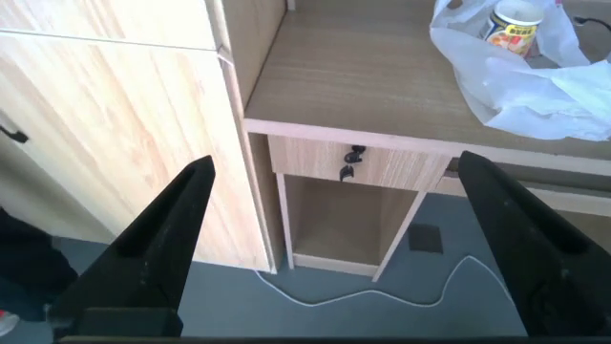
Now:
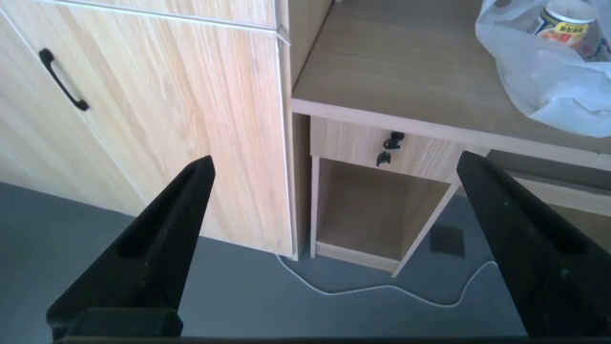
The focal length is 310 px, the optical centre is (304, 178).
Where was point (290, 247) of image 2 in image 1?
[266, 262]
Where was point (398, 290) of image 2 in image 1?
[380, 294]
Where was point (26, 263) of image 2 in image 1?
out of view
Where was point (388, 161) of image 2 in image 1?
[351, 174]
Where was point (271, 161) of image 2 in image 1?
[233, 182]
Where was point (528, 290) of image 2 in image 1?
on the gripper
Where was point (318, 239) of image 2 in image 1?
[295, 251]
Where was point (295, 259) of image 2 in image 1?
[273, 272]
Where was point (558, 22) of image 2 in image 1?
[508, 25]
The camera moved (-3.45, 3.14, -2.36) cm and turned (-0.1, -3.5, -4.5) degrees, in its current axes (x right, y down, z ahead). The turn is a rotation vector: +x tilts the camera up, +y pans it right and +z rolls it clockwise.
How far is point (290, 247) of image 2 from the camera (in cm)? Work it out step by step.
In image 1: (266, 262)
Lens distortion: small
Corrected for the turn = (266, 262) rotated by (0.1, 3.5, 4.5) degrees = (279, 258)
Disparity in x = 279 - 290 = -11 px
Pixels from centre = 279 - 304 = -25 px
Depth = (focal length × move right - pixels from centre × move ahead) / disparity = (310 × (-3.45) - (-25) × (-2.36)) / (-11) = (-1069.5 - 59) / (-11) = -1128.5 / (-11) = 102.6 cm
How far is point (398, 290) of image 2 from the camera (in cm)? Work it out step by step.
In image 1: (380, 294)
Lens distortion: small
Corrected for the turn = (380, 294) rotated by (0.1, 3.5, 4.5) degrees = (391, 302)
Disparity in y = 302 - 290 = 12 px
Pixels from centre = 302 - 178 = 124 px
Depth = (focal length × move down - pixels from centre × move ahead) / disparity = (310 × 3.14 - 124 × (-2.36)) / 12 = (973.4 - (-292.64)) / 12 = 1266.04 / 12 = 105.5 cm
